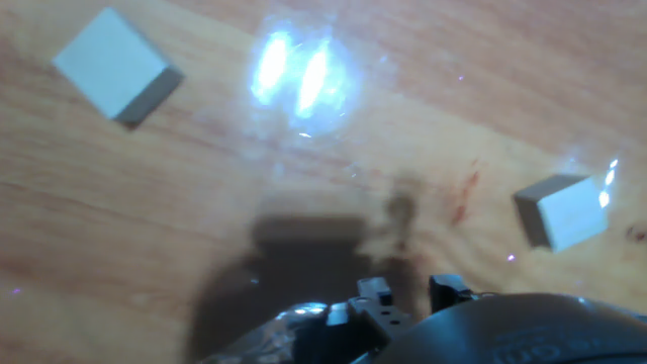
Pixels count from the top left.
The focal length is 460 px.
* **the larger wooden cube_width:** 0.080 metres
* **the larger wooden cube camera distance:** 0.339 metres
